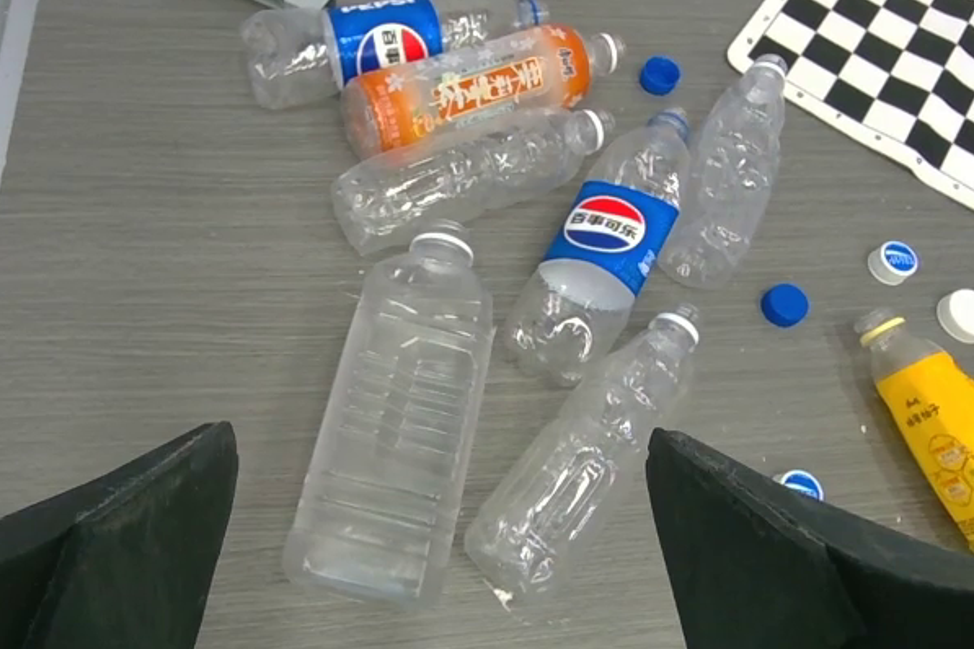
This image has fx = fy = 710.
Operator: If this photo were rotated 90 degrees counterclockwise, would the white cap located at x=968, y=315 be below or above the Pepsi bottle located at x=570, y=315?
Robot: above
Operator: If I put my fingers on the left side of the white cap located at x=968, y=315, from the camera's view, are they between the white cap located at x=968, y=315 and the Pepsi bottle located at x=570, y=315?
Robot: yes
